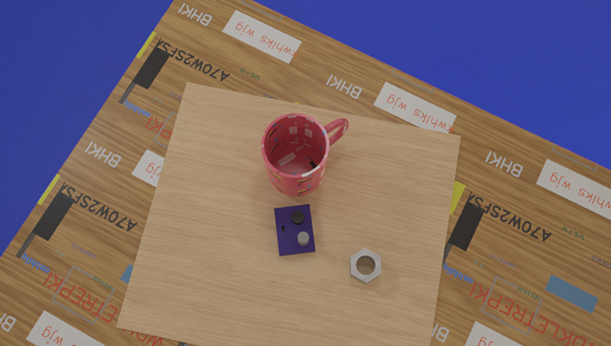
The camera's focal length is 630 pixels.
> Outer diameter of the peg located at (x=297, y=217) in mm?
16
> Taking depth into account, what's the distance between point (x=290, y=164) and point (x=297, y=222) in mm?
88
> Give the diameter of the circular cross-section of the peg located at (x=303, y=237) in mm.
14
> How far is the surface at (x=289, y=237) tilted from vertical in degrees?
90
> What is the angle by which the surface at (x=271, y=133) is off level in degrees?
88
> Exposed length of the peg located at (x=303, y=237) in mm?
19
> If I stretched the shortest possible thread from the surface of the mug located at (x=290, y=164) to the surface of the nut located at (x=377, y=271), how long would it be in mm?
103
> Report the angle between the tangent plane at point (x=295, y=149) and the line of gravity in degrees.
90
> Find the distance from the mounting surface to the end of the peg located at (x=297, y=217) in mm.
11
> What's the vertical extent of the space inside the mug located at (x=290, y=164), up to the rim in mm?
96
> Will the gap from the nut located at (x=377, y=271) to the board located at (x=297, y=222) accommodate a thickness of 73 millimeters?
No
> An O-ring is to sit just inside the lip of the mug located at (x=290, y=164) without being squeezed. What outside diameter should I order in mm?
77
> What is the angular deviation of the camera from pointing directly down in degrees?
17
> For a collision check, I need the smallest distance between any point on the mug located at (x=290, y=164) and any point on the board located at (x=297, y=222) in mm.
15
